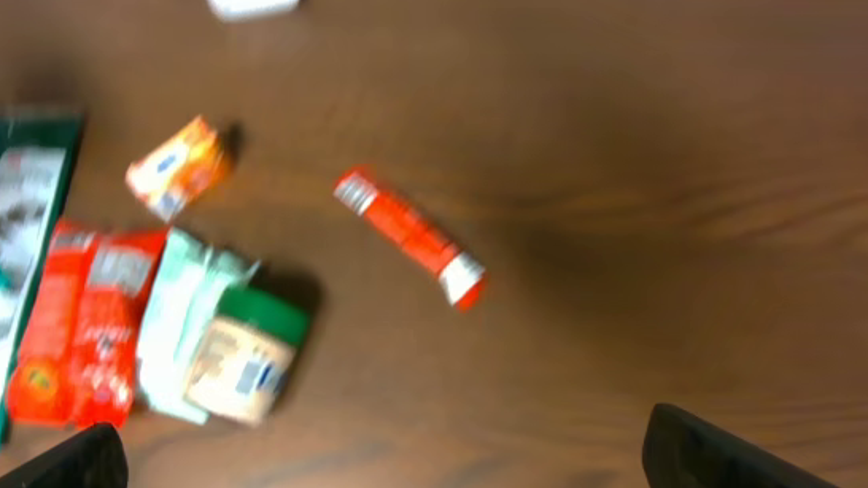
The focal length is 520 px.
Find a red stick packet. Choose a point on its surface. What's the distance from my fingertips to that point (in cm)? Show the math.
Where the fingertips would meet: at (371, 459), depth ≈ 9.5 cm
Red stick packet: at (75, 375), depth ≈ 37.5 cm
Forward = object depth - fingertip depth = 37.5 - 9.5 = 28.0 cm
Right of the fingertips ≈ -21.7 cm
Down from the fingertips ≈ 4.3 cm
Straight-line distance = √(forward² + right² + down²) = √(28.0² + (-21.7)² + 4.3²) = 35.7 cm
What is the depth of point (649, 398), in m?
0.362
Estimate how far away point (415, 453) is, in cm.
36.8
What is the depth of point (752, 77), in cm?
42.5
